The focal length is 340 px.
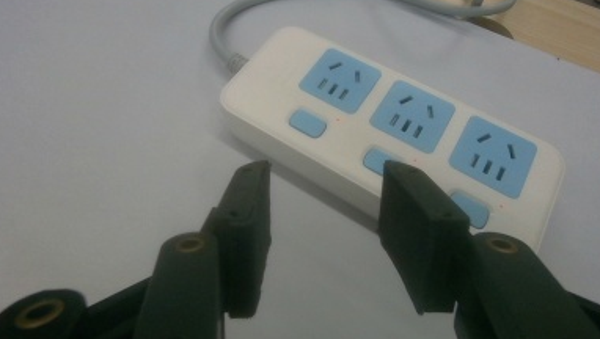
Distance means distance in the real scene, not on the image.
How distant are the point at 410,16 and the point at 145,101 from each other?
0.193 metres

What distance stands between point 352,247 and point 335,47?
0.363ft

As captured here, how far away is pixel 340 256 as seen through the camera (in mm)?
172

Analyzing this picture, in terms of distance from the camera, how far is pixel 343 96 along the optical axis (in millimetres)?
178

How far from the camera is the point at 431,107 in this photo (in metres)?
0.175

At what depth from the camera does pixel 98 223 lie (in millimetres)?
179

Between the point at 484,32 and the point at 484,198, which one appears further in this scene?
the point at 484,32

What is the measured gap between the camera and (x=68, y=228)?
17.8cm

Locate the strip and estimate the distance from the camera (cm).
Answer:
(391, 129), 16.9 cm

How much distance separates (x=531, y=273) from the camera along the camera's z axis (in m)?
0.061

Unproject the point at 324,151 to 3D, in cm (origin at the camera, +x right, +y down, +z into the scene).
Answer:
(1.2, -0.9, 16.5)

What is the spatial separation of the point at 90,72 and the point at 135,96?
0.040m

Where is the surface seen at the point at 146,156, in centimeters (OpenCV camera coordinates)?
(-8.9, -0.8, 19.6)

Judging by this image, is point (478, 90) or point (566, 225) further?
point (478, 90)

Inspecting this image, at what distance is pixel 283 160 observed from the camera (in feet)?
0.603

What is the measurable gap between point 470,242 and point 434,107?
119 millimetres

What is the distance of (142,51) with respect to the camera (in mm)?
231

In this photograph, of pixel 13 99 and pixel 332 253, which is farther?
pixel 13 99
